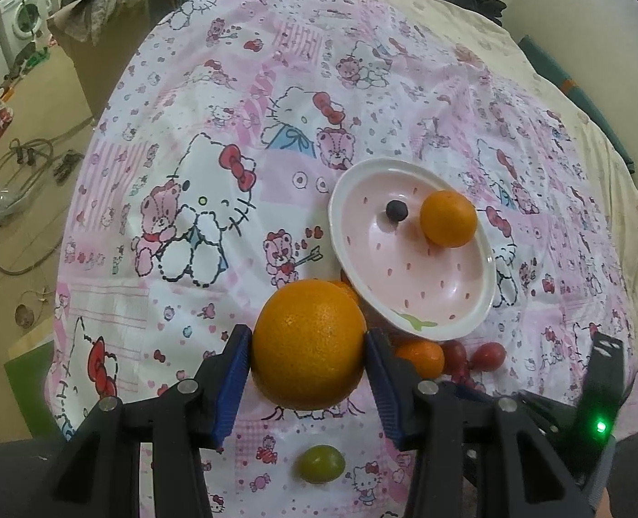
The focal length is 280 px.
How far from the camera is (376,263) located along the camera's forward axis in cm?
25.5

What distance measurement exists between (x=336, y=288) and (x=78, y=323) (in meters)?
0.224

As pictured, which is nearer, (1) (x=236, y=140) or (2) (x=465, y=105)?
(1) (x=236, y=140)

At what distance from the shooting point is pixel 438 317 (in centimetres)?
24.0

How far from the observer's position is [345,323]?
4.39 inches

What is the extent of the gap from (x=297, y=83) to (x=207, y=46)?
0.140 meters

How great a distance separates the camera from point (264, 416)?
171mm

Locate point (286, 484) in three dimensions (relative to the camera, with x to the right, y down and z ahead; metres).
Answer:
(-0.021, 0.160, 0.152)

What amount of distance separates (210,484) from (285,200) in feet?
0.768

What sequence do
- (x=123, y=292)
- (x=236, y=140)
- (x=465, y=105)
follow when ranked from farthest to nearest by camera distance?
(x=465, y=105) > (x=236, y=140) > (x=123, y=292)

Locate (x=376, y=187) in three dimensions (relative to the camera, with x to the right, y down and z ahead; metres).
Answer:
(0.061, -0.075, 0.285)

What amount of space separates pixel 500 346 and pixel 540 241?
214 mm

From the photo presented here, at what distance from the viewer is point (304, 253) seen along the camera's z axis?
0.765 ft

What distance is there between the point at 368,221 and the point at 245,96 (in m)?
0.197

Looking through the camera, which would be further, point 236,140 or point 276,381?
point 236,140

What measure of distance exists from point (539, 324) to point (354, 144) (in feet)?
1.087

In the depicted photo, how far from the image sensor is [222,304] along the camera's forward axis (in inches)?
7.49

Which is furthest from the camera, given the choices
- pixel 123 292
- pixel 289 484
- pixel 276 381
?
pixel 123 292

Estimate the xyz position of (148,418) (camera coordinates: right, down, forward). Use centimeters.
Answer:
(-4.9, 4.6, 6.1)

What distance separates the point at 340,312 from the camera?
0.114m

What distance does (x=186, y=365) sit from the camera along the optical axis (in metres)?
0.165

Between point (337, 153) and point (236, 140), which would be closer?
point (236, 140)

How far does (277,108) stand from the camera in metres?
0.286
